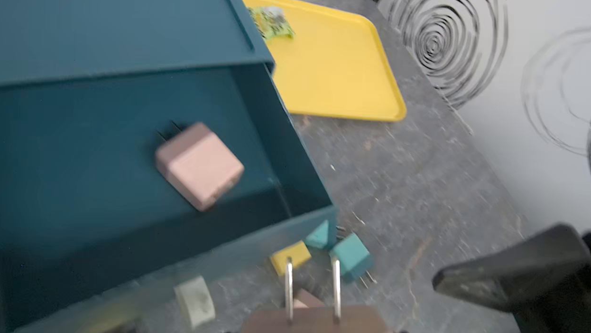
[request] If y increases upward from the bottom of the image, is the y of the green packet seen at (274, 26) minus the y of the dusty pink cube-shaped plug seen at (195, 161) negative or positive?
[reply] Positive.
[request] If something moved straight from the lens to each object at the same pace, which trip, to the green packet seen at (274, 26) or the dusty pink cube-shaped plug seen at (195, 161), would be quicker?
[reply] The dusty pink cube-shaped plug.
